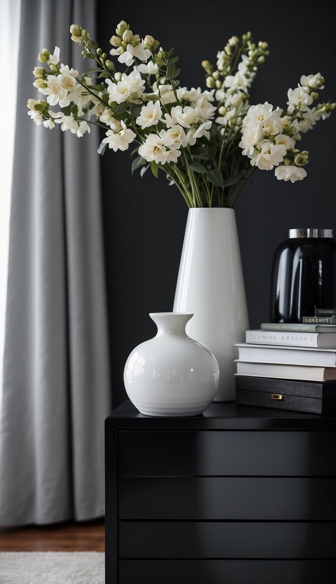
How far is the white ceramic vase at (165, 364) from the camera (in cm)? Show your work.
Edge pixels: (171, 312), (171, 417)
Real size ≈ 23.2 cm
Size in the image = 417 − 312 = 105 px
Focal length ≈ 530 px
Depth = focal length × real size / size in the image = 530 × 23.2 / 105 = 117.1 cm
